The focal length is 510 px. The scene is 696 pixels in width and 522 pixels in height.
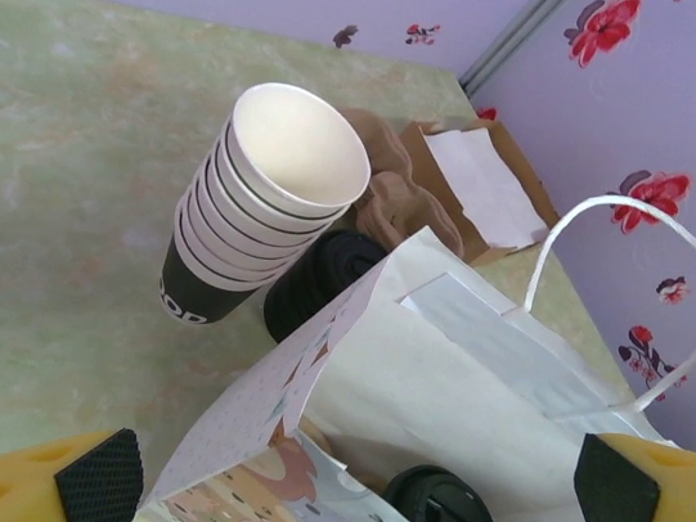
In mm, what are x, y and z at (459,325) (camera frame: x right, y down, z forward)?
(57, 33, 259)

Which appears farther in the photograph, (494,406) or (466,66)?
(466,66)

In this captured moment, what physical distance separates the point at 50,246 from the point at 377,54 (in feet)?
1.952

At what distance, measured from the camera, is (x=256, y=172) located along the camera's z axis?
26.4 cm

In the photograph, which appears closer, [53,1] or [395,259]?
[395,259]

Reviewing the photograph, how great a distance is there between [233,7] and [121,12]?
13.6 cm

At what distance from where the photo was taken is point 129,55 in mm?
544

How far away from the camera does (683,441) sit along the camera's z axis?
0.746 meters

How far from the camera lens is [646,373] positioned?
0.779 m

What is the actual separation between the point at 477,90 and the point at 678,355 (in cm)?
57.0

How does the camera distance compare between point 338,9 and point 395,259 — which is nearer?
point 395,259

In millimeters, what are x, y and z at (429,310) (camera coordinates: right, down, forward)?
(42, 26, 261)

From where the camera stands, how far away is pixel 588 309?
2.756ft

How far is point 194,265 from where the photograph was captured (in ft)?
1.128

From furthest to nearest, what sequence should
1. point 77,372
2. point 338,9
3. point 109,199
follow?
point 338,9 → point 109,199 → point 77,372

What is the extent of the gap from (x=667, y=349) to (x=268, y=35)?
2.430 feet

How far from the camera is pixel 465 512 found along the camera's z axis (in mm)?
319

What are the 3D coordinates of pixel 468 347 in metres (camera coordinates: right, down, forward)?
(0.065, 0.047, 0.270)

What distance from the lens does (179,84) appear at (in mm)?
561

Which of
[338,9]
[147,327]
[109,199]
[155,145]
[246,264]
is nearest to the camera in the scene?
[246,264]

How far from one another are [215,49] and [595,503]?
2.125ft

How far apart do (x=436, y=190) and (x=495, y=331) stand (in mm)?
420

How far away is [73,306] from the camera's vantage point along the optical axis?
0.390 metres
